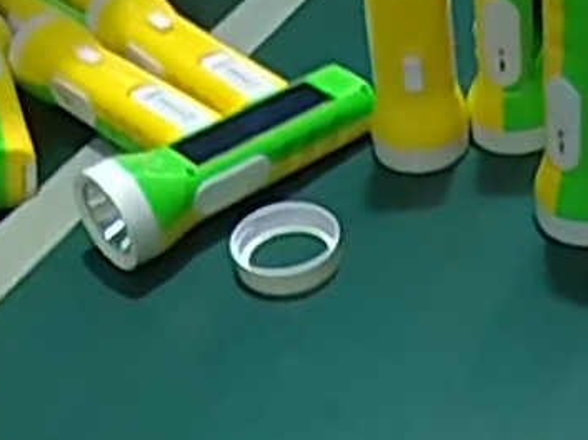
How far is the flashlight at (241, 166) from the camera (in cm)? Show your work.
Endpoints: (86, 231), (370, 89)
True span ≈ 16.5 cm
Apparent span = √((370 - 86)² + (231 - 89)²) = 318 px
Focal length ≈ 1130 px
Depth = focal length × true span / apparent span = 1130 × 16.5 / 318 = 58.6 cm
